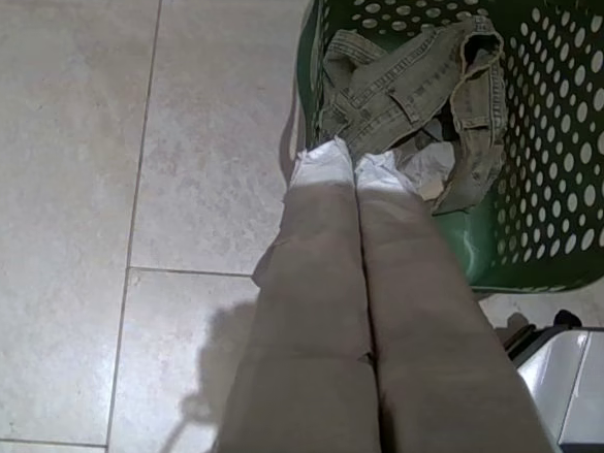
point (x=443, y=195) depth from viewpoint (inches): 31.7
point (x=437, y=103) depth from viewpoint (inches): 31.9
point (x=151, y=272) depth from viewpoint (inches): 33.6
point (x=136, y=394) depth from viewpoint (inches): 32.2
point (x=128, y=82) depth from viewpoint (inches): 35.7
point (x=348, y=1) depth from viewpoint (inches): 32.5
